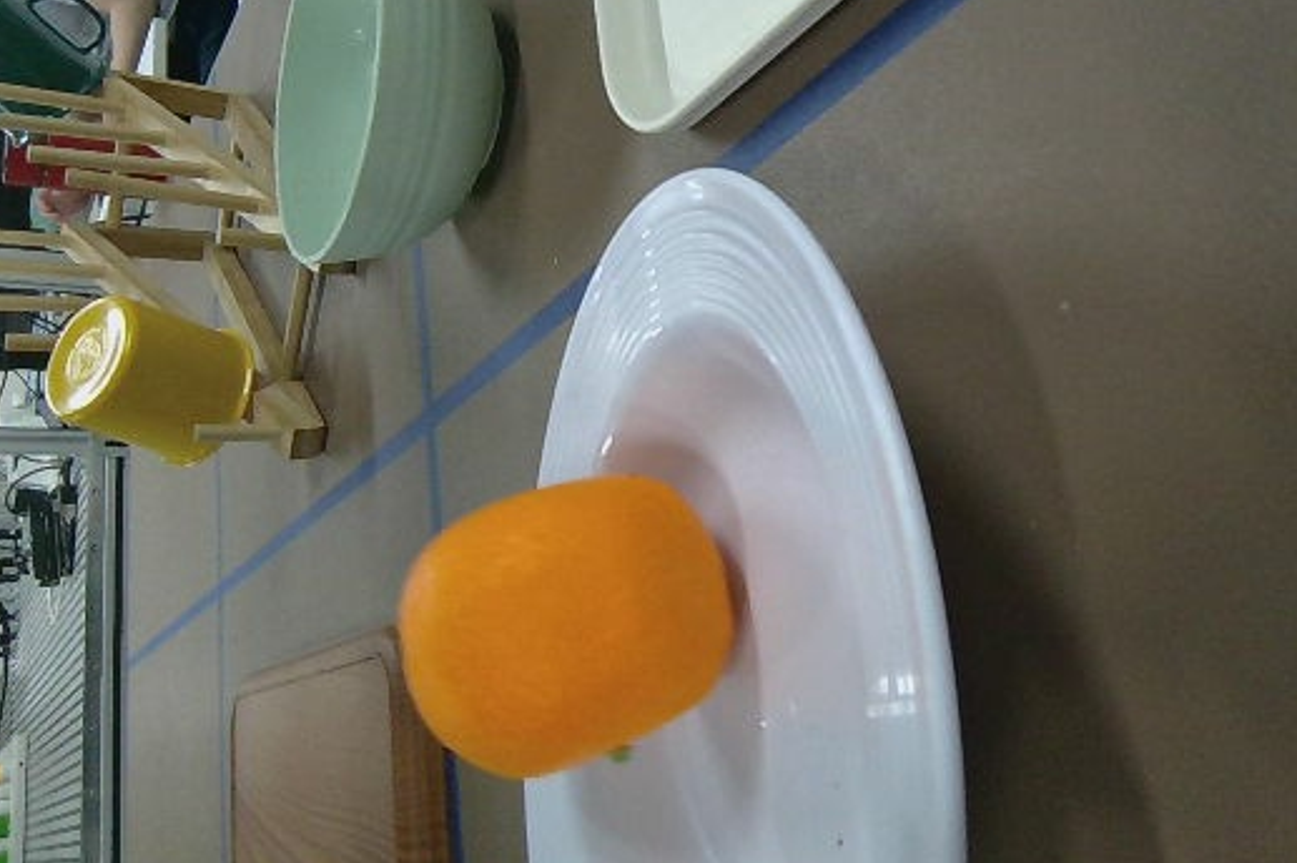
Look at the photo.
Determine the physical width of the orange. Round it. -> I'd put it at 0.07 m.
How far is the orange near column 568, row 610 located from the plate near column 718, row 372? Round it. -> Close to 0.06 m.
distance from camera to the orange? Round it. -> Estimated at 0.23 m.
